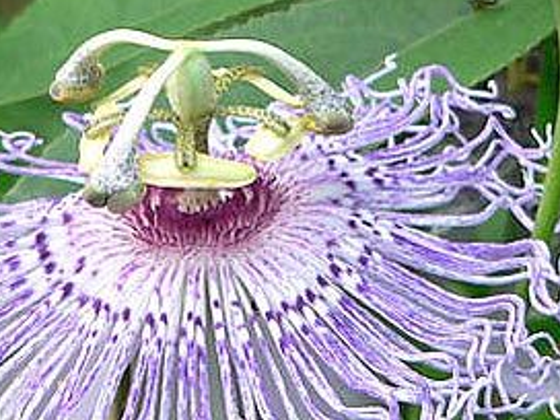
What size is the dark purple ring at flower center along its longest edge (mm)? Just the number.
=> 13
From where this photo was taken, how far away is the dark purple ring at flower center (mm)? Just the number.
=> 279
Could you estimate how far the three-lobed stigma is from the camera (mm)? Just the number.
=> 269
